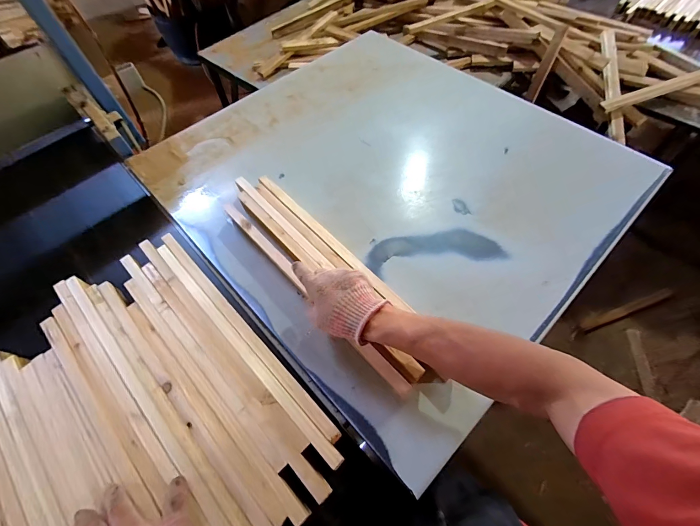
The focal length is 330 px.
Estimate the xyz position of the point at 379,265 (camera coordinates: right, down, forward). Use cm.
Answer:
(5.6, 0.6, 61.9)

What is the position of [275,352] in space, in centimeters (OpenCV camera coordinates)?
(-12.5, 15.0, 55.1)

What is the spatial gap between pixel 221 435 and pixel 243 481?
0.221 ft

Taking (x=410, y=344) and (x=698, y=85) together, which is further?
(x=698, y=85)

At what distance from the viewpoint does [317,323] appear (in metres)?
0.480

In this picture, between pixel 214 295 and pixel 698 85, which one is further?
pixel 698 85

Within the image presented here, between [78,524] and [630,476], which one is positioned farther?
[78,524]

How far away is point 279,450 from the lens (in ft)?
1.461

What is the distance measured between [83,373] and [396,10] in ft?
5.821

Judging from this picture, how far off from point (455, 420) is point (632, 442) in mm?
255

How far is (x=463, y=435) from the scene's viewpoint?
1.505ft

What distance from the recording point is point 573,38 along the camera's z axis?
1.205 meters

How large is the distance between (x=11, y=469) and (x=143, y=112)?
2.977 ft

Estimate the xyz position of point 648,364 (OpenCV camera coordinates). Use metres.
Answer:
(1.253, 0.423, 1.372)

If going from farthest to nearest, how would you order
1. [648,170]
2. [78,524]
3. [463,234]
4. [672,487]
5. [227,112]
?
1. [227,112]
2. [648,170]
3. [463,234]
4. [78,524]
5. [672,487]

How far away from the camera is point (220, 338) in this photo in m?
0.526

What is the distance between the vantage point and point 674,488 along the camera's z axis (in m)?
0.206

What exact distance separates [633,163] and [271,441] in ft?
2.955

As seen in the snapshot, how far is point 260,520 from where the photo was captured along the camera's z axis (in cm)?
40.7

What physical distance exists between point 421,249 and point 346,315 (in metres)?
0.238

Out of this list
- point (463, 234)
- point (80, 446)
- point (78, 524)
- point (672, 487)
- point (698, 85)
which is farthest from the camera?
point (698, 85)

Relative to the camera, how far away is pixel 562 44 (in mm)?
1218

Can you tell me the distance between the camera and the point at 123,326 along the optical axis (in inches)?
21.48
